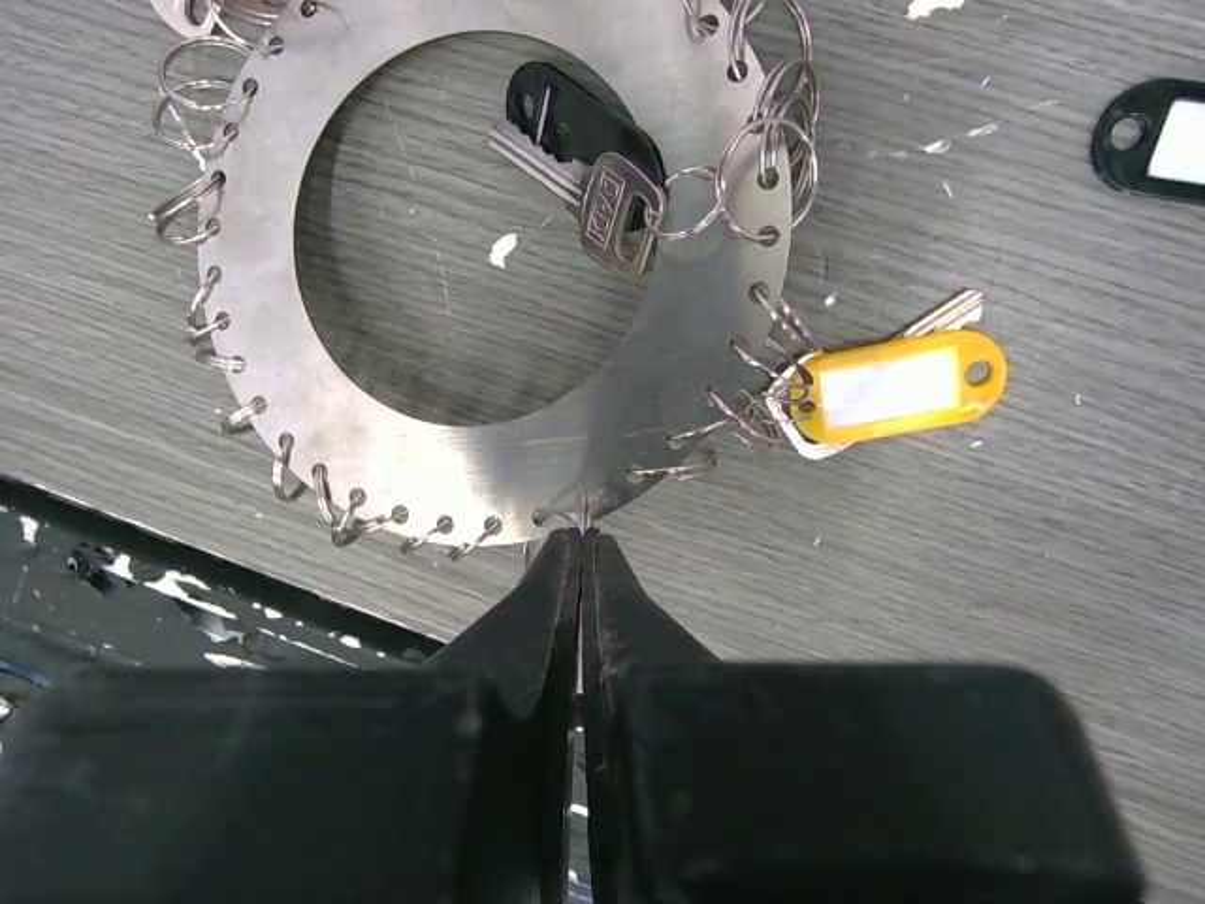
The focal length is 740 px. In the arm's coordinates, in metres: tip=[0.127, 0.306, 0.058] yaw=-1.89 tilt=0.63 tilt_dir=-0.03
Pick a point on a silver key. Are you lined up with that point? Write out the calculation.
Silver key: at (599, 193)
Going straight down, the gripper lands at: (604, 509)
Offset right in the image ≈ -0.003 m
Offset up in the image ≈ 0.071 m
Image right, in the arm's axes = (cos(yaw), sin(yaw)) = (cos(-1.89), sin(-1.89)) = (-0.314, -0.949)
Image up, in the arm's axes = (-sin(yaw), cos(yaw)) = (0.949, -0.314)
Move = offset right × image right + offset up × image up = -0.003 × (-0.314, -0.949) + 0.071 × (0.949, -0.314) = (0.068, -0.019) m
Goal = tip + move = (0.127, 0.306) + (0.068, -0.019) = (0.195, 0.287) m
Distance to move = √(0.068² + (-0.019)²) = 0.071 m
Lined up (within 0.02 m)? 0.071 ≥ 0.02, so no
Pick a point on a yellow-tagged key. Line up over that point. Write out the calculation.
Yellow-tagged key: at (931, 381)
Going straight down, the gripper lands at: (604, 509)
Offset right in the image ≈ 0.072 m
Offset up in the image ≈ 0.030 m
Image right, in the arm's axes = (cos(yaw), sin(yaw)) = (cos(-1.89), sin(-1.89)) = (-0.314, -0.949)
Image up, in the arm's axes = (-sin(yaw), cos(yaw)) = (0.949, -0.314)
Move = offset right × image right + offset up × image up = 0.072 × (-0.314, -0.949) + 0.030 × (0.949, -0.314) = (0.006, -0.078) m
Goal = tip + move = (0.127, 0.306) + (0.006, -0.078) = (0.133, 0.228) m
Distance to move = √(0.006² + (-0.078)²) = 0.078 m
Already lined up (within 0.02 m)? 0.078 ≥ 0.02, so no
